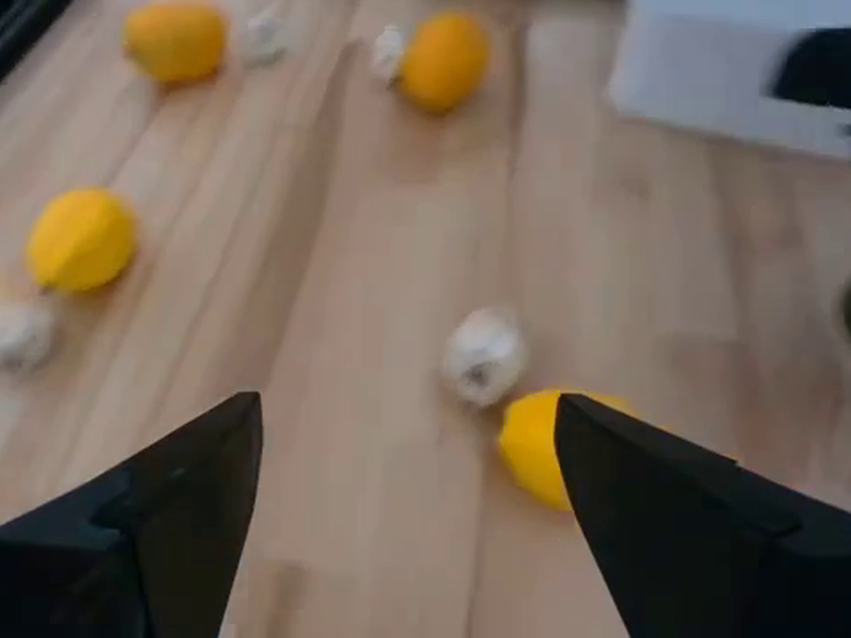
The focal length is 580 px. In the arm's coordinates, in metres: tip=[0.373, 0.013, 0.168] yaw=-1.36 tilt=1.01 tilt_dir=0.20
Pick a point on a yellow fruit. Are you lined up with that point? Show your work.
Yellow fruit: pixel (84, 236)
Where the gripper would land if it went straight down: (386, 610)
Offset right in the picture ≈ -0.157 m
Offset up in the picture ≈ 0.169 m
Picture right, in the arm's axes = (cos(yaw), sin(yaw)) = (cos(-1.36), sin(-1.36)) = (0.209, -0.978)
Picture up, in the arm's axes = (-sin(yaw), cos(yaw)) = (0.978, 0.209)
Move = offset right * picture right + offset up * picture up = -0.157 * (0.209, -0.978) + 0.169 * (0.978, 0.209) = (0.132, 0.189) m
Goal = tip + move = (0.373, 0.013) + (0.132, 0.189) = (0.505, 0.202) m
Length of the move = sqrt(0.132^2 + 0.189^2) = 0.231 m
Lined up (within 0.02 m)? 0.231 >= 0.02, so no
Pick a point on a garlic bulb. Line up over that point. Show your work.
Garlic bulb: pixel (486, 353)
Where the gripper would land if it went straight down: (386, 610)
Offset right in the picture ≈ 0.046 m
Offset up in the picture ≈ 0.100 m
Picture right, in the arm's axes = (cos(yaw), sin(yaw)) = (cos(-1.36), sin(-1.36)) = (0.209, -0.978)
Picture up, in the arm's axes = (-sin(yaw), cos(yaw)) = (0.978, 0.209)
Move = offset right * picture right + offset up * picture up = 0.046 * (0.209, -0.978) + 0.100 * (0.978, 0.209) = (0.107, -0.024) m
Goal = tip + move = (0.373, 0.013) + (0.107, -0.024) = (0.480, -0.011) m
Length of the move = sqrt(0.107^2 + (-0.024)^2) = 0.110 m
Lined up to begin with (within 0.02 m)? 0.110 >= 0.02, so no
